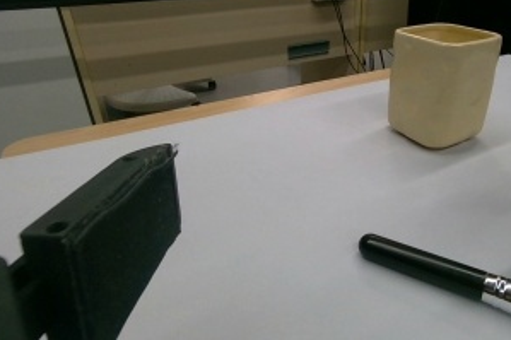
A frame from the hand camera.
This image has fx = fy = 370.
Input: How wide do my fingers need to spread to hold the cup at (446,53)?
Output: Measured across, the cup at (446,53) comes to 9.9 cm.
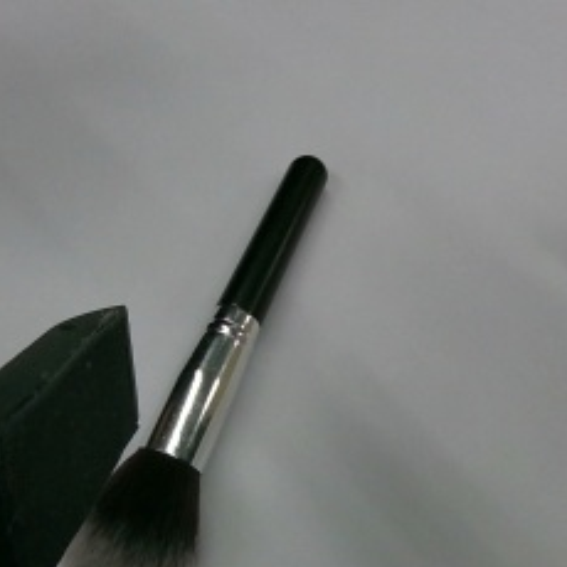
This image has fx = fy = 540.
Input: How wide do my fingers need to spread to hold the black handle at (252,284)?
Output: Measured across, the black handle at (252,284) comes to 1.4 cm.
